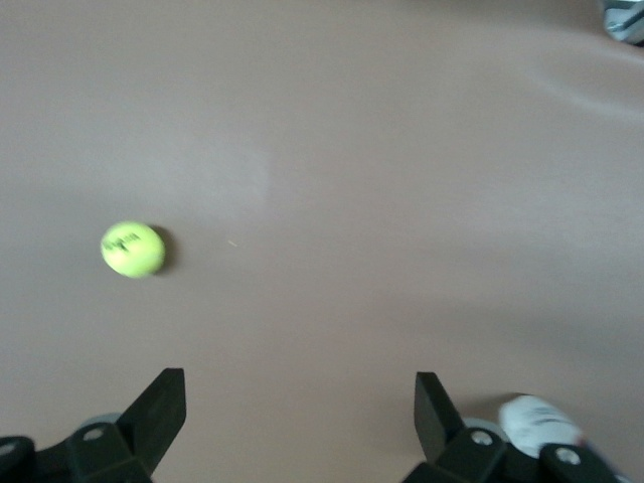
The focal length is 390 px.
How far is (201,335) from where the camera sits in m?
0.537

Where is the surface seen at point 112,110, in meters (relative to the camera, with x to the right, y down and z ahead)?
(-0.288, -0.183, 0.523)

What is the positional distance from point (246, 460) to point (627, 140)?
649mm

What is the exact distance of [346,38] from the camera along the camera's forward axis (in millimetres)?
489

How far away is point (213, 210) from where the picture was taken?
1.711 ft

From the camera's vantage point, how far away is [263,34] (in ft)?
1.632

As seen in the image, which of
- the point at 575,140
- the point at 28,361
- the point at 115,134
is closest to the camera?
the point at 575,140

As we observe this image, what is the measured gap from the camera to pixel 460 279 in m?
0.501

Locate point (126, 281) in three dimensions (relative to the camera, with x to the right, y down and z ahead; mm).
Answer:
(-277, 49, 541)

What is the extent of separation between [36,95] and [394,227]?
0.520m

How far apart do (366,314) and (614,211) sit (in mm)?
332

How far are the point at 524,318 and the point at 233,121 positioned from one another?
455 mm

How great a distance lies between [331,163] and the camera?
0.503m

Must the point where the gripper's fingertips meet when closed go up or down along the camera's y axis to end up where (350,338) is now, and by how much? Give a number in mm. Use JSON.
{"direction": "down", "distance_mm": 61}

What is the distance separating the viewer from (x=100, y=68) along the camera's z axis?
520mm

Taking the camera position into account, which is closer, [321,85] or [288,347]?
[321,85]

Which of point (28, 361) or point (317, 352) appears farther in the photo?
point (28, 361)

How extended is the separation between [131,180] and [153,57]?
0.165 meters

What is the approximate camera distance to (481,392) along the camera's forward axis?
51.0 centimetres

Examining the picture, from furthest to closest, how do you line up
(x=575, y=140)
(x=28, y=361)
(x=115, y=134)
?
(x=28, y=361) > (x=115, y=134) > (x=575, y=140)

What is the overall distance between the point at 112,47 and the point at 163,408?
1.806 ft

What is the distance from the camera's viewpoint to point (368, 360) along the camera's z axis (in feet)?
1.705

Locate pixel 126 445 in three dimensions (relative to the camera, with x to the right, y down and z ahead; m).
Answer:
(-0.051, 0.052, 0.100)

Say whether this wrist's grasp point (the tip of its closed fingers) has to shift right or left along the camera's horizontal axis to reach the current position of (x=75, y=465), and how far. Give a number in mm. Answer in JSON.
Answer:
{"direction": "left", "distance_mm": 49}

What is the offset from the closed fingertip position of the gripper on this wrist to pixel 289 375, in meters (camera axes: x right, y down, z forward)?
(-0.039, 0.115, 0.367)

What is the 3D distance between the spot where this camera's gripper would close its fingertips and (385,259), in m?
0.357
